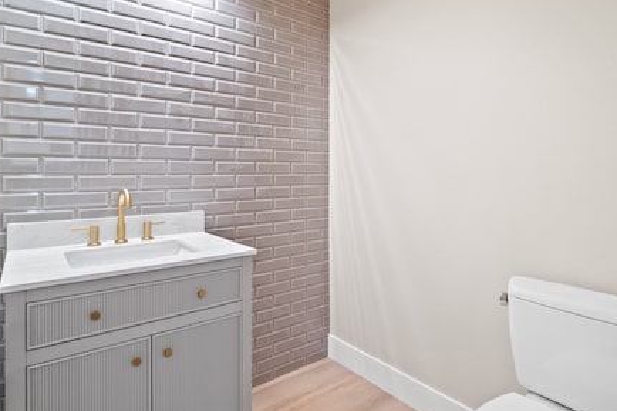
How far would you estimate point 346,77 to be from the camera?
237cm

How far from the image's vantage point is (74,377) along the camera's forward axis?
49.1 inches

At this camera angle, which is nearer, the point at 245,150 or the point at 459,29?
the point at 459,29

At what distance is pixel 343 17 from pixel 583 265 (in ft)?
6.09

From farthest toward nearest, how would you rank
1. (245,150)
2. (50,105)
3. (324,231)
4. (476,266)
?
(324,231) > (245,150) > (476,266) > (50,105)

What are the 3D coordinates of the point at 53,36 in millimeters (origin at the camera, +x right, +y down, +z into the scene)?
(-1066, -709, 1508)

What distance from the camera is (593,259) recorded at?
4.73 feet

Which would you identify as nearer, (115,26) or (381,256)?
(115,26)

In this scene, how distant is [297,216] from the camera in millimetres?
2430

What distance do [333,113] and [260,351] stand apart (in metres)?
1.54

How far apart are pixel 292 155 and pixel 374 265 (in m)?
0.82

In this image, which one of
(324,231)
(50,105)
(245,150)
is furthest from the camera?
(324,231)

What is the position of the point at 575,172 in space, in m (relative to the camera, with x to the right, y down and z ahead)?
(1.01, -0.13, 1.46)

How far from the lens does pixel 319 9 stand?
2.40 m

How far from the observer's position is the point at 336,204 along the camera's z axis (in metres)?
2.54

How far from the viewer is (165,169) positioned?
186 cm

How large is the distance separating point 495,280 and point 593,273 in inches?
14.7

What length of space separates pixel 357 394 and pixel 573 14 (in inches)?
82.3

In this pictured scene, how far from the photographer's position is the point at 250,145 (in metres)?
2.16

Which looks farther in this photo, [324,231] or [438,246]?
[324,231]

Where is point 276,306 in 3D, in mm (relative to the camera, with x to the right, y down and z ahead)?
(-198, 599, 2360)

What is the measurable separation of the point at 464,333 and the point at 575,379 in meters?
0.56

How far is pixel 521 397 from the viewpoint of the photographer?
1419 mm
